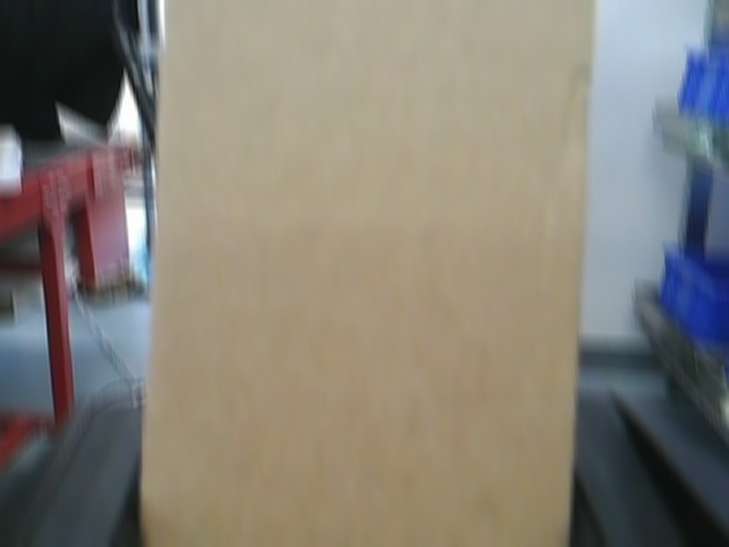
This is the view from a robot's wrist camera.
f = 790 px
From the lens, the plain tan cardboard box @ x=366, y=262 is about 7.9 cm away.
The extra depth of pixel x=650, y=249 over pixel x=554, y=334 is 225.9 cm.
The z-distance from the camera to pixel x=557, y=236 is 7.9 cm.
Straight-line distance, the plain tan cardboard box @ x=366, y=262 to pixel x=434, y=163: 1.2 cm.
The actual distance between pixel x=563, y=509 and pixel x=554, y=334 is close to 1.8 cm.
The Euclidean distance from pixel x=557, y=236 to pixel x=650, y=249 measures 240.4 cm.
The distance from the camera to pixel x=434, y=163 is 7.8 cm.
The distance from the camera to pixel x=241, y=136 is 7.8 cm.
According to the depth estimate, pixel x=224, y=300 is 7.9 cm from the camera.
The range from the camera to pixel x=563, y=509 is 8.1 cm.
